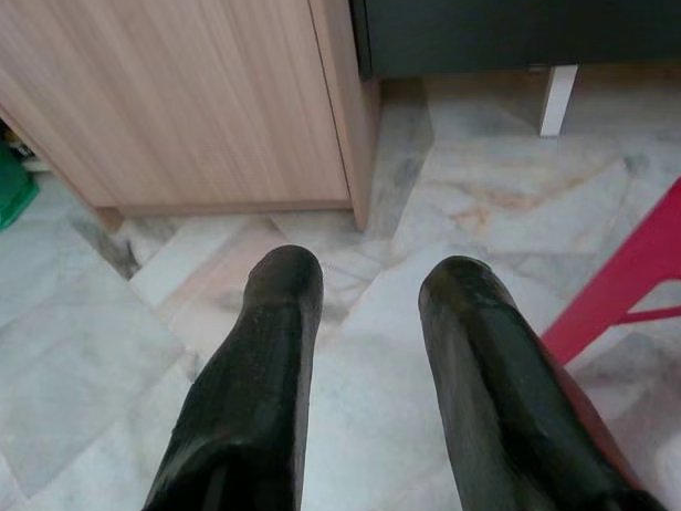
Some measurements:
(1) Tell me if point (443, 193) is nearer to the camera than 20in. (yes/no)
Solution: no
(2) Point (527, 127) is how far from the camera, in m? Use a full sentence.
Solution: The camera is separated from point (527, 127) by 0.981m.
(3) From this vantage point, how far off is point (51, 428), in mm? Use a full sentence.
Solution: Point (51, 428) appears at a camera distance of 745mm.
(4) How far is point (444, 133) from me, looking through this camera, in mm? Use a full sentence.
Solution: Looking through the camera, point (444, 133) is about 1014mm away.
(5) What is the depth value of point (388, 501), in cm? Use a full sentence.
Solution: The distance from the camera to point (388, 501) is 59.4cm.
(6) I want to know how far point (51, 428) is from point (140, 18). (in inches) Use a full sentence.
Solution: Between point (51, 428) and point (140, 18), the distance is 26.1in.
